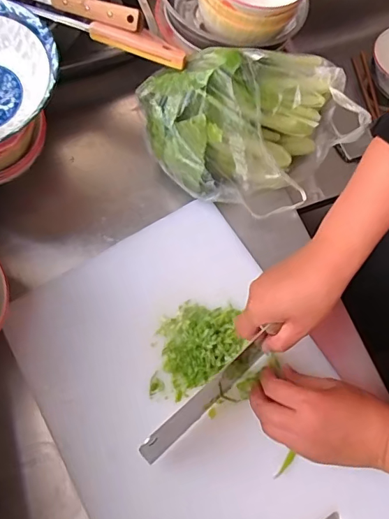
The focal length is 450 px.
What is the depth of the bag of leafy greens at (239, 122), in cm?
55.7
